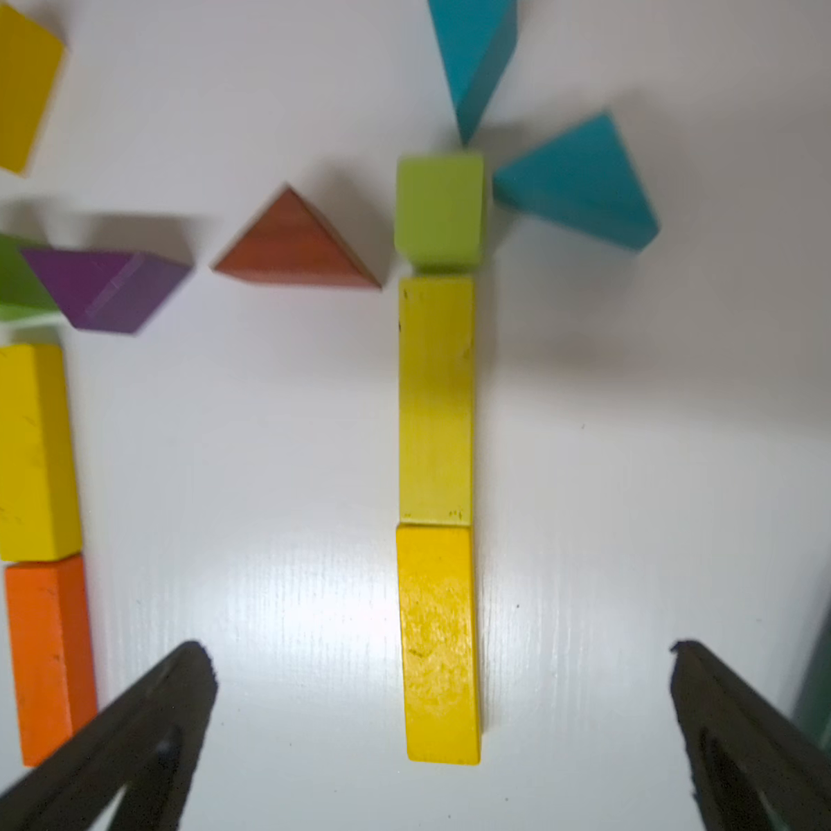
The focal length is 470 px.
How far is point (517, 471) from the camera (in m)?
0.198
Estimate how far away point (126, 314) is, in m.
0.199
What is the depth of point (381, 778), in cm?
21.3
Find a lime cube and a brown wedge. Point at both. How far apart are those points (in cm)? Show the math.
Lime cube: pixel (440, 209), depth ≈ 16.7 cm
Brown wedge: pixel (298, 244), depth ≈ 17.3 cm
Offset across the image ≈ 5.4 cm
Depth offset = 17.3 - 16.7 = 0.6 cm
Distance = √(offset across the image² + depth offset²) = √(5.4² + 0.6²) = 5.4 cm
